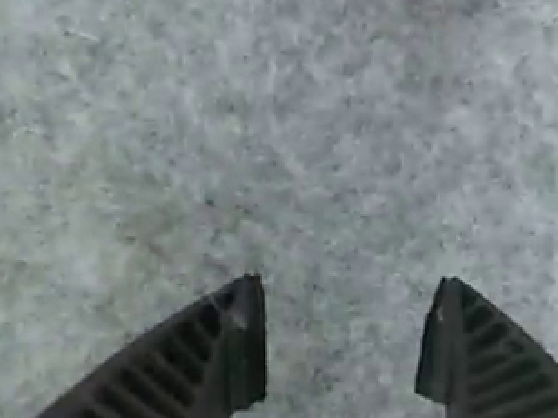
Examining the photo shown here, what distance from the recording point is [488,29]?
0.489 ft

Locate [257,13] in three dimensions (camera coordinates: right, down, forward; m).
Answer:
(-0.004, -0.034, 0.143)

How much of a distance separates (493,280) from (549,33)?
4.7 cm

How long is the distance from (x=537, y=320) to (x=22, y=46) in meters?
0.10

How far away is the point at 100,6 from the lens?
0.14 metres

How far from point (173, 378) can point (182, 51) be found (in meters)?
0.06

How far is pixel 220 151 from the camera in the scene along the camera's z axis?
0.14m

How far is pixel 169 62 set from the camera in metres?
0.14

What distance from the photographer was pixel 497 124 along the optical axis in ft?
0.49

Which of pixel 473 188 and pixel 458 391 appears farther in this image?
pixel 473 188

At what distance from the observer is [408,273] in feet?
0.48

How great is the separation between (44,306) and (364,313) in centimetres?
5.3

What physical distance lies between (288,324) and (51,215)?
4.3cm

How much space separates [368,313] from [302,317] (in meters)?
0.01

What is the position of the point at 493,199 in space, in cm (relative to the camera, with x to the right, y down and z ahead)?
(3.9, -0.2, 14.8)

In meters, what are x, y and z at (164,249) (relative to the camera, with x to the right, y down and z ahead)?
(-0.019, 0.007, 0.140)

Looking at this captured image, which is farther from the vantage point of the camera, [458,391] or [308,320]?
[308,320]

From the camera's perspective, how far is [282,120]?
0.470 feet

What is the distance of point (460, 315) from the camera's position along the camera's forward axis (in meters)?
0.12

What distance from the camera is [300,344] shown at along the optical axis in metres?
0.14
